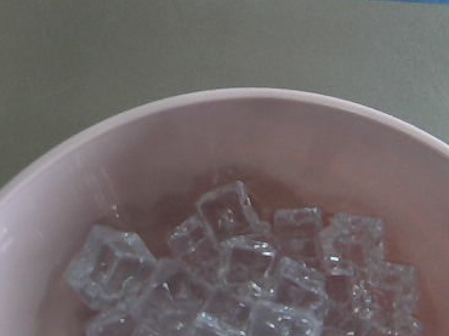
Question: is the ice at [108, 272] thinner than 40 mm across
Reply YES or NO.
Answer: YES

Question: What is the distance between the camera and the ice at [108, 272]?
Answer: 207 mm

